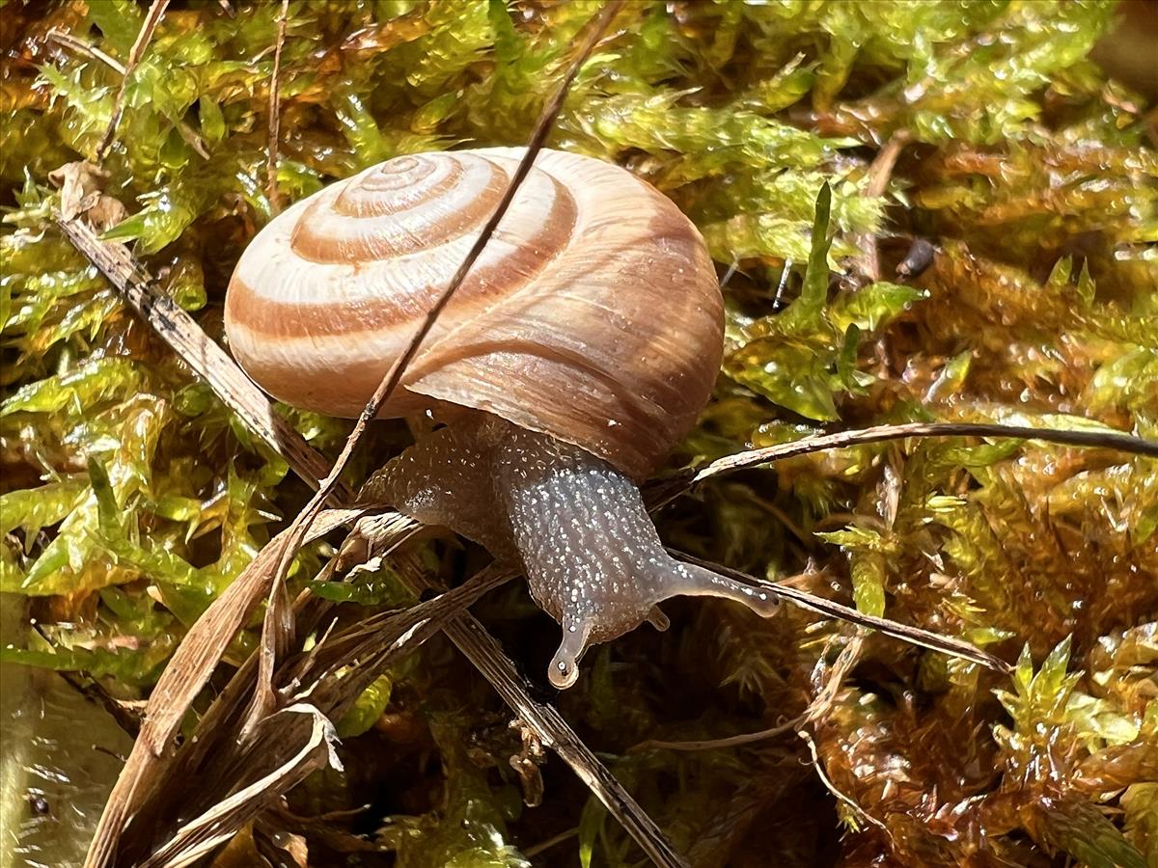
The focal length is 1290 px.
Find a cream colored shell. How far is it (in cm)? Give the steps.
Pixel: (516, 314)
Endpoints: (235, 273), (722, 322)
Size in the image = sqrt((722 - 235)**2 + (322 - 273)**2) = 489 px
True size ~ 1.4 cm
Distance from the camera = focal length * true size / size in the image = 1290 * 1.4 / 489 = 3.7 cm
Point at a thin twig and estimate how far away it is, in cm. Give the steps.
Pixel: (863, 618)
Endpoints: (668, 549), (1011, 669)
Size in the image = sqrt((1011 - 668)**2 + (669 - 549)**2) = 363 px
True size ~ 1.0 cm
Distance from the camera = focal length * true size / size in the image = 1290 * 1.0 / 363 = 3.6 cm
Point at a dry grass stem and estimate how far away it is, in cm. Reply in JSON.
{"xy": [835, 789], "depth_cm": 3.8}
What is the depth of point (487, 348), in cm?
3.6
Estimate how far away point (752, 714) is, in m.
0.042
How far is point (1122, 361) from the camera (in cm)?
4.2
